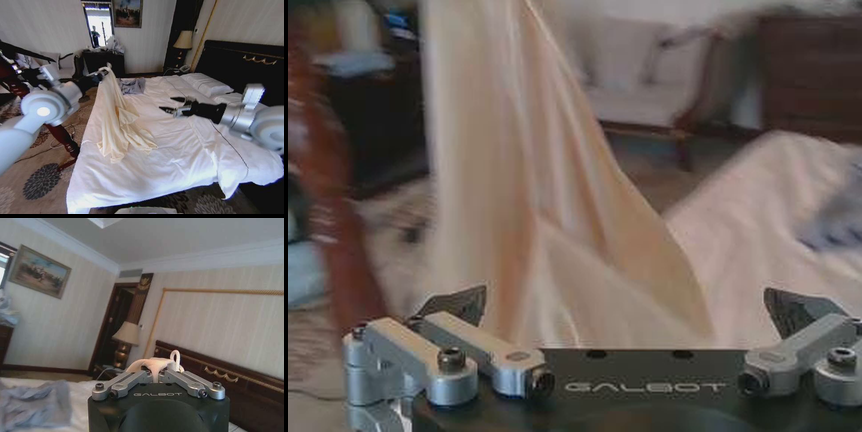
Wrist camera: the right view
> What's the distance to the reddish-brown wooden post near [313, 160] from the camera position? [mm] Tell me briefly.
The reddish-brown wooden post near [313, 160] sits 869 mm from the camera.
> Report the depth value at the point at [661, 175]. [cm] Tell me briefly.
Along the camera's viewing axis, the point at [661, 175] is 338.4 cm out.
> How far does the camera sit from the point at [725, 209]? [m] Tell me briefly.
The distance from the camera to the point at [725, 209] is 1.357 m.
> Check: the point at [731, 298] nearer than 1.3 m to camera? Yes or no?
yes
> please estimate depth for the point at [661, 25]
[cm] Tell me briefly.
The point at [661, 25] sits 391.1 cm from the camera.
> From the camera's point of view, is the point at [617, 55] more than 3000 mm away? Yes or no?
yes
